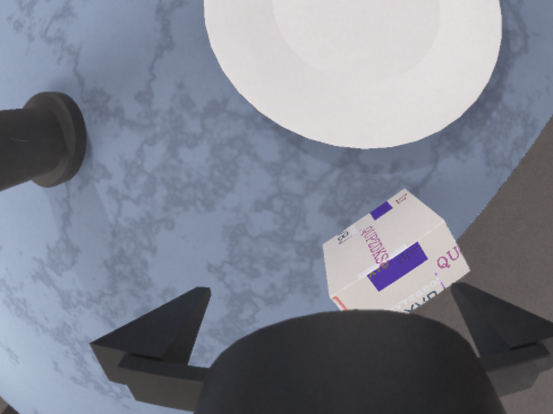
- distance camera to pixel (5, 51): 23.2 cm
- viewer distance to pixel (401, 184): 23.9 cm
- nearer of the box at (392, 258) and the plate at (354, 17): the box
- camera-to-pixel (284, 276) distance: 27.1 cm
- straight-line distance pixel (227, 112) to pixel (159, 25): 9.8 cm
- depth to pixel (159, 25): 21.9 cm
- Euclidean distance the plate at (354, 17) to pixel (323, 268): 20.6 cm
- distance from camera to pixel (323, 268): 26.6 cm
